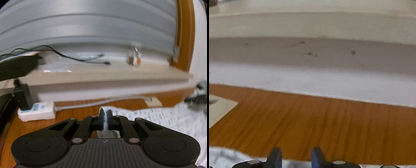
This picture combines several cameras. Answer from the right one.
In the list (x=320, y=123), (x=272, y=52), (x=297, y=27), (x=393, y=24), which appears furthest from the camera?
(x=272, y=52)

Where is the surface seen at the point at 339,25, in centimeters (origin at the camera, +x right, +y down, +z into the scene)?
(2.5, -5.2, 19.7)

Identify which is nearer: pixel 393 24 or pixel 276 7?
pixel 393 24

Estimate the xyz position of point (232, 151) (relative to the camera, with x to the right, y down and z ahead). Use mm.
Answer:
(-70, 59, 186)

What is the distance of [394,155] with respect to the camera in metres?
0.190

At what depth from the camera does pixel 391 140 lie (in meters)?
0.206

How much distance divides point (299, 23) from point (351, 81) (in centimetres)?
9.6

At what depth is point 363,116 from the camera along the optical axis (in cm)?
24.2

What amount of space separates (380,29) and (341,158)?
116mm

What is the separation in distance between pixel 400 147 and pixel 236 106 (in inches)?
7.61

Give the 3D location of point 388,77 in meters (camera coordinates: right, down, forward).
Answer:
(0.085, -0.008, 0.246)

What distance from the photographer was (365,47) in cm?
23.9

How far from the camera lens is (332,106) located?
26.0 centimetres

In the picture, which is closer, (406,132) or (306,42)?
(406,132)

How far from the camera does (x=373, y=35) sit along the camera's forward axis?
19.3 cm

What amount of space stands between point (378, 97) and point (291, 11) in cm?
13.8

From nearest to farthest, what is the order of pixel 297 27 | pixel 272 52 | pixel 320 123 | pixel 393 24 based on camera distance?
pixel 393 24
pixel 297 27
pixel 320 123
pixel 272 52

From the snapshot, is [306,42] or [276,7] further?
[306,42]

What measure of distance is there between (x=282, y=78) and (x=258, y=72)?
0.034 meters

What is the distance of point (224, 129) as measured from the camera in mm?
232

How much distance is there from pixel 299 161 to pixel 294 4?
15.7cm

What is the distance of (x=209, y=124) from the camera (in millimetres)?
240

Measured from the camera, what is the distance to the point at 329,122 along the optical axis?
0.236 metres
